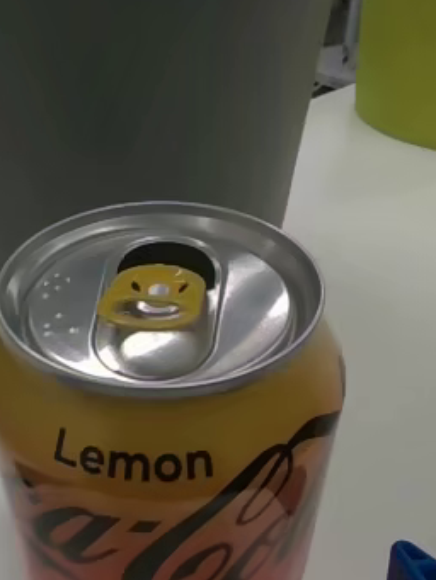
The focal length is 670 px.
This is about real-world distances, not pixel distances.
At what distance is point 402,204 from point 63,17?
26.6 centimetres

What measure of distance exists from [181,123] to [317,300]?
12.6 cm

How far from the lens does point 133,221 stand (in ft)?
0.428

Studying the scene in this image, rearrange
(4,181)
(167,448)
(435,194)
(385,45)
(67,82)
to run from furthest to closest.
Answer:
(385,45) → (435,194) → (4,181) → (67,82) → (167,448)

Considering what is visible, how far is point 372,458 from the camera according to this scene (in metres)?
0.239

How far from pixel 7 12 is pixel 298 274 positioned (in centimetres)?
12.3

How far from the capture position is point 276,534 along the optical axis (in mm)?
110

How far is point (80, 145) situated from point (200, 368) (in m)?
0.134

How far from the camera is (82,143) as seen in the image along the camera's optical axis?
8.34 inches

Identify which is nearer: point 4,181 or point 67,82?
point 67,82

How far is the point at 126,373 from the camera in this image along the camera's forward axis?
0.095m

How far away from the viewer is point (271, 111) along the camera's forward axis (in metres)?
0.244

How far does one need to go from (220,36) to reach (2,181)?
82 millimetres

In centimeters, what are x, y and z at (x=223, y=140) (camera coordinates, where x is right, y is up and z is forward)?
(0.1, 4.9, 23.2)

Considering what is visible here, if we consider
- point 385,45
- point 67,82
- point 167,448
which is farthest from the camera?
point 385,45

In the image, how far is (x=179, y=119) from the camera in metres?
0.218

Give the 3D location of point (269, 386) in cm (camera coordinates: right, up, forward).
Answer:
(0.7, -1.4, 9.8)

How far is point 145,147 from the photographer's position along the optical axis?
219 mm

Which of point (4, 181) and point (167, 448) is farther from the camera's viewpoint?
point (4, 181)

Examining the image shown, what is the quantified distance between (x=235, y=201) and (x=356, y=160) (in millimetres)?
224

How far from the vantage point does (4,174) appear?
220mm

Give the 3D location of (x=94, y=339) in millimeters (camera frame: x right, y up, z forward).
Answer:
(-19, -8, 101)

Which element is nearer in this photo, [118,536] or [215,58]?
[118,536]
